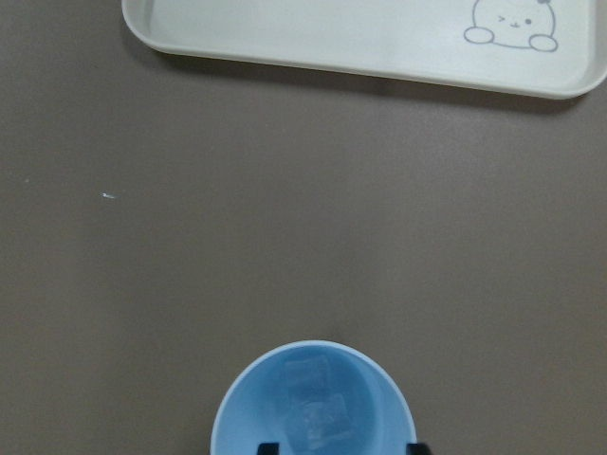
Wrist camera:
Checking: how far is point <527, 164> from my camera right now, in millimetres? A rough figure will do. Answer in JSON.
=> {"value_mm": 267}
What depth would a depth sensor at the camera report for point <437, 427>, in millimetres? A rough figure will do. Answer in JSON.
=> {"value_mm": 240}
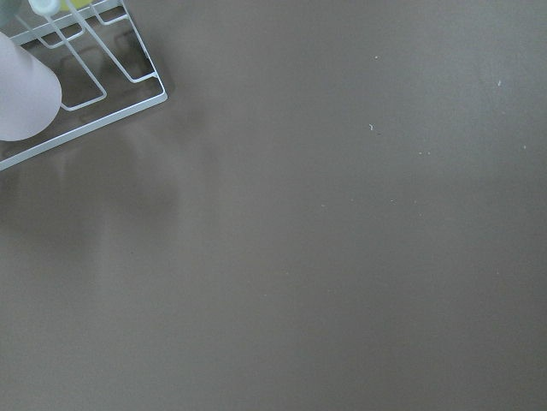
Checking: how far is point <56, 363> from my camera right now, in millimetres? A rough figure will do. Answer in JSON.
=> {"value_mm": 377}
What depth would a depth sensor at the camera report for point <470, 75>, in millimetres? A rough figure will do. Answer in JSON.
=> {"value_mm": 460}
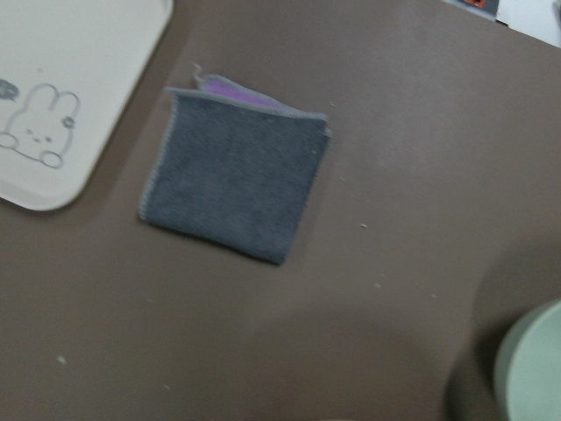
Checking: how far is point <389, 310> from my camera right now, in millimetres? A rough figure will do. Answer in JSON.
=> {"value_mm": 325}
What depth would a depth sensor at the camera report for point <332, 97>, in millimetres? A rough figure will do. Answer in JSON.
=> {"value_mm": 345}
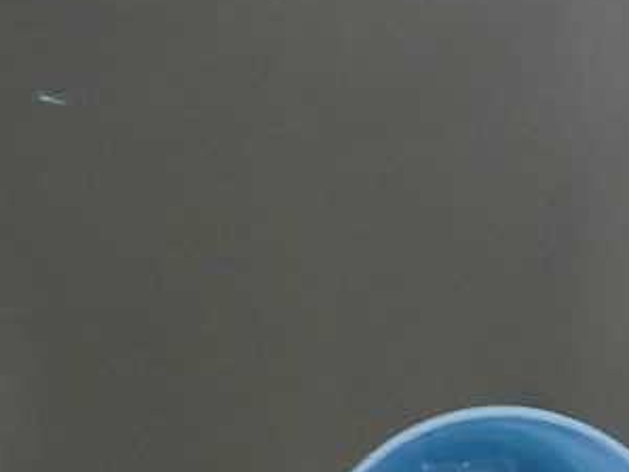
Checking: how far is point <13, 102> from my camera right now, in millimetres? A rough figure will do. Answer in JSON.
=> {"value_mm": 285}
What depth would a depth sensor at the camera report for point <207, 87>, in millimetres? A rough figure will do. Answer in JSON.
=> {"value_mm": 280}
